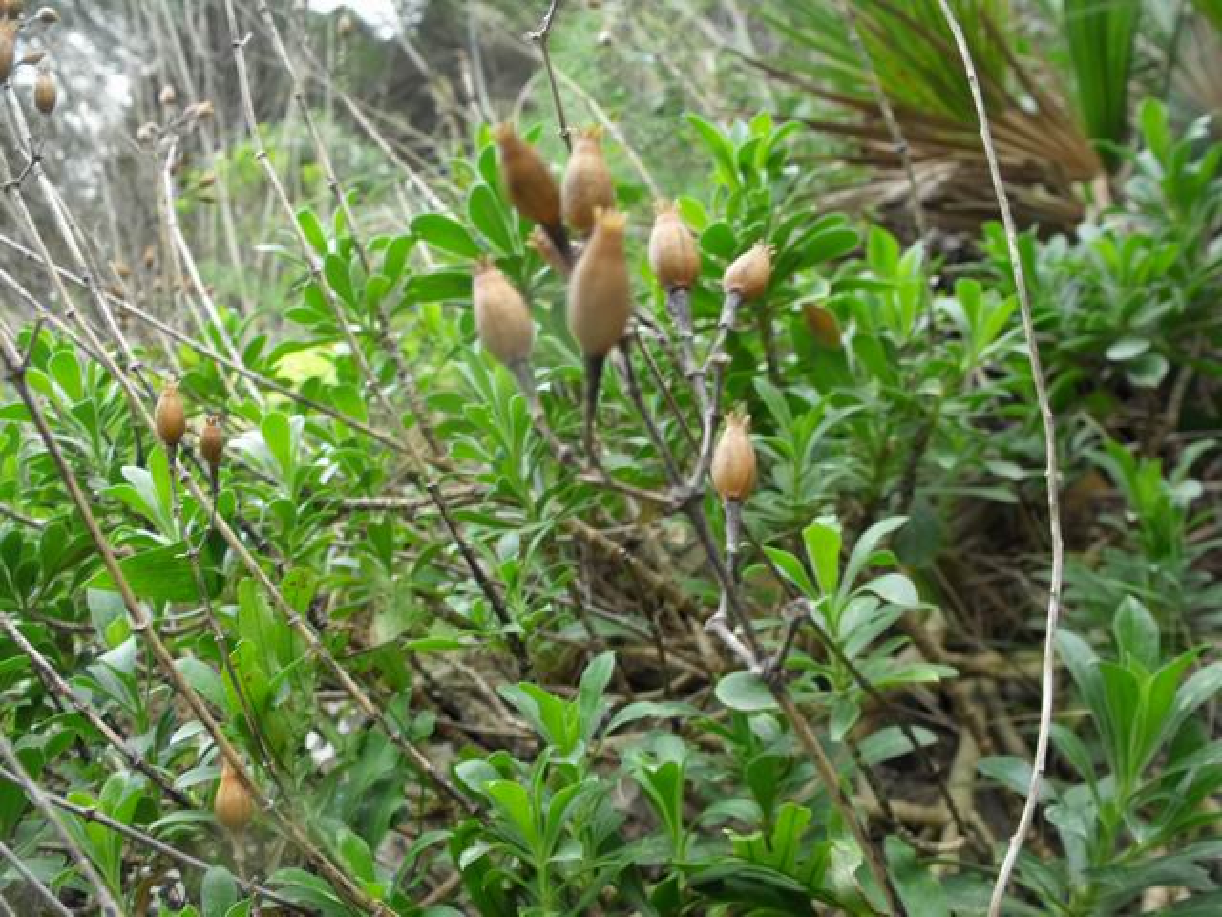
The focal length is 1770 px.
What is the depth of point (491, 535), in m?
0.536
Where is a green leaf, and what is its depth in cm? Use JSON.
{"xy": [153, 575], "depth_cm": 48.4}
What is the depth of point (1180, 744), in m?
0.508
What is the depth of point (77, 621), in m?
0.569
